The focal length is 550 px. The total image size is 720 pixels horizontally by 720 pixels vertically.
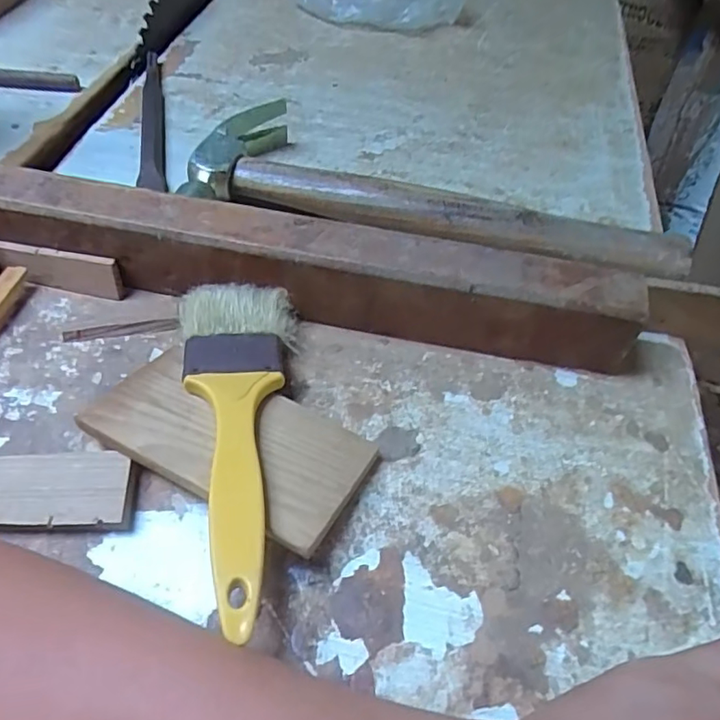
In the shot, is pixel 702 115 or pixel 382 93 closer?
pixel 382 93

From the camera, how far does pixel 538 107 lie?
1.627 feet

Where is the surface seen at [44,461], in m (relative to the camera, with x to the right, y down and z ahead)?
(-0.136, 0.044, 0.236)

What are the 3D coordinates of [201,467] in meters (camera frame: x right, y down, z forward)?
(-0.066, 0.045, 0.228)

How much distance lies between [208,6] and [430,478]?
0.583 m

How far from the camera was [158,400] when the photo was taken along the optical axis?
252mm

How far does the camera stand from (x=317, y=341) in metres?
0.300

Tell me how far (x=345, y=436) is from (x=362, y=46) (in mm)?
491

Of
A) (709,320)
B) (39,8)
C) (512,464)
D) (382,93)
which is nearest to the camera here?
(512,464)

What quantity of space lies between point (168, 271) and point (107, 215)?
4.0 cm

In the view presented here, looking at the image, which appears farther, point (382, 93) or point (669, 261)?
point (382, 93)

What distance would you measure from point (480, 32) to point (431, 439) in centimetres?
53.7

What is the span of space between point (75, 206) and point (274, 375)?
0.469 ft

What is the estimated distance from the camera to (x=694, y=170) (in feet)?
5.789

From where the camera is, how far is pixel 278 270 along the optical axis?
281 millimetres

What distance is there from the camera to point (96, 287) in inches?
12.12

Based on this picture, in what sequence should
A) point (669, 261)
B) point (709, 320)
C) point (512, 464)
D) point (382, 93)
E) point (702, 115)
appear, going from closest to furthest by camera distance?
point (512, 464), point (669, 261), point (382, 93), point (709, 320), point (702, 115)

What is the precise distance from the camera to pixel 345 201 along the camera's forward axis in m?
0.347

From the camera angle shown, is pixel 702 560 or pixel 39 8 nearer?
pixel 702 560

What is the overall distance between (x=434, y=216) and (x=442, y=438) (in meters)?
0.146

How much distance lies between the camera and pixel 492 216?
338 mm

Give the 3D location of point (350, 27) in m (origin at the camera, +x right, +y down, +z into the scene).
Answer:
(-0.010, -0.360, 0.595)

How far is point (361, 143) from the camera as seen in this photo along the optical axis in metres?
0.439
